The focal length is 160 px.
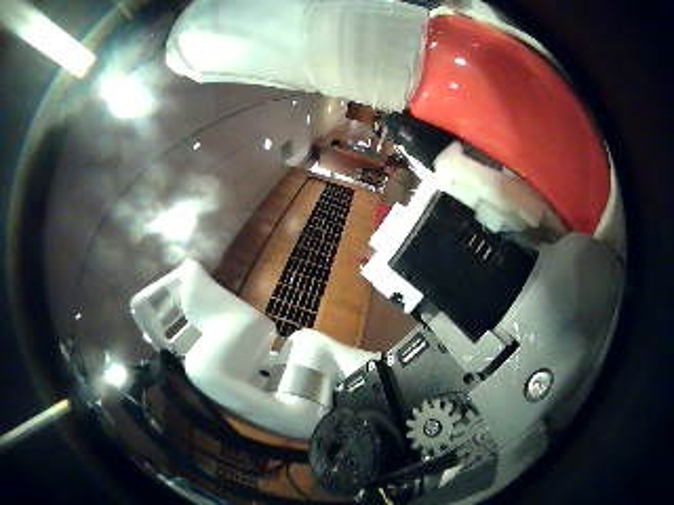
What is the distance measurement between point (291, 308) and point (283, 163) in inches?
139.06

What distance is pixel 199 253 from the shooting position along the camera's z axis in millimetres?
2272

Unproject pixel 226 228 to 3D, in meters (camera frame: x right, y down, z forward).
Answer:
(-2.132, -0.394, 2.799)

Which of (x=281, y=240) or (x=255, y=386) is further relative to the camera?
(x=281, y=240)

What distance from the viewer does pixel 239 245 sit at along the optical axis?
3.067 meters

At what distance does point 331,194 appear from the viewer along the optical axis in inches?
163.40

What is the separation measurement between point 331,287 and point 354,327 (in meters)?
0.845

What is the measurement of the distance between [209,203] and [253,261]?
4.549ft

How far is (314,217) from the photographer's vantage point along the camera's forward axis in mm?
3692

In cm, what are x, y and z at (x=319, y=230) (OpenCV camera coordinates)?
(-33.9, -39.7, 355.0)

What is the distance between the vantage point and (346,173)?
4798 millimetres

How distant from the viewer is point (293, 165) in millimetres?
4366

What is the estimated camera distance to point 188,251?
2026 millimetres

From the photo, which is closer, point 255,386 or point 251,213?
point 255,386

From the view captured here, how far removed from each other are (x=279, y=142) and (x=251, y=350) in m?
4.191

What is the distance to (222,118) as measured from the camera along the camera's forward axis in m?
1.601

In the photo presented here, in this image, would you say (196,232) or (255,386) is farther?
(196,232)

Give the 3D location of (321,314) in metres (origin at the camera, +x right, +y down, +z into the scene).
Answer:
(-0.232, 1.172, 2.709)

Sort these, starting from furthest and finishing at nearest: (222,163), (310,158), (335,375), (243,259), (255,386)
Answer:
1. (310,158)
2. (243,259)
3. (222,163)
4. (335,375)
5. (255,386)

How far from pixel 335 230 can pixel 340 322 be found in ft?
6.435

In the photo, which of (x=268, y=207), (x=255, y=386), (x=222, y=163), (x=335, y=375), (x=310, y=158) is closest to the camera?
(x=255, y=386)

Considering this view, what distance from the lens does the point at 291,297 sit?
282.2 centimetres

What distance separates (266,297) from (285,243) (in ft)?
3.859
